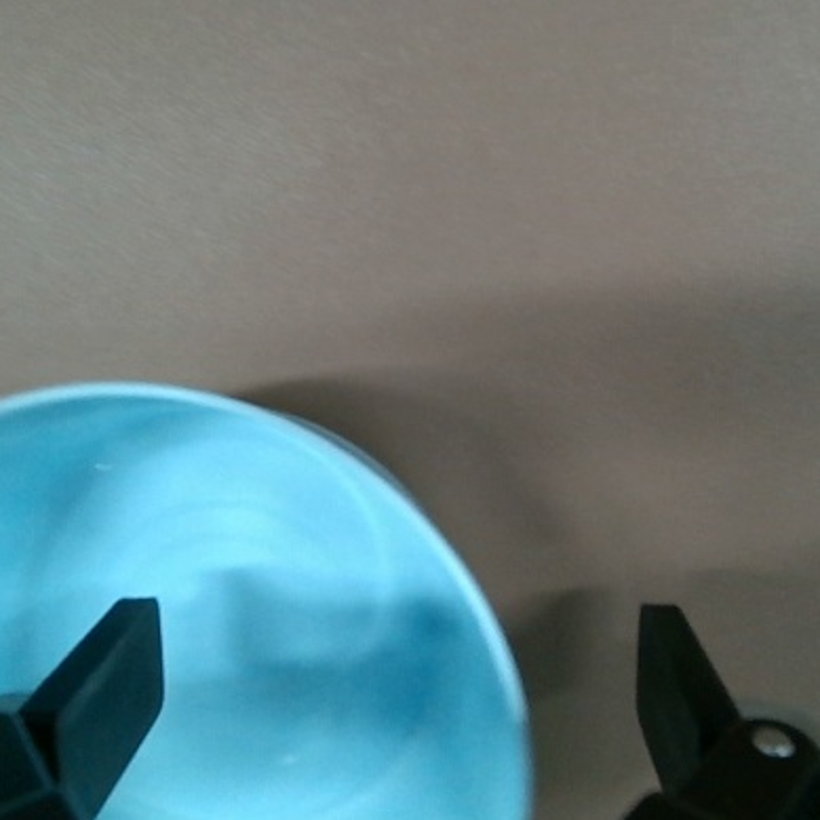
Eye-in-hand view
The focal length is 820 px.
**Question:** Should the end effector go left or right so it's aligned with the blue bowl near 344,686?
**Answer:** Left.

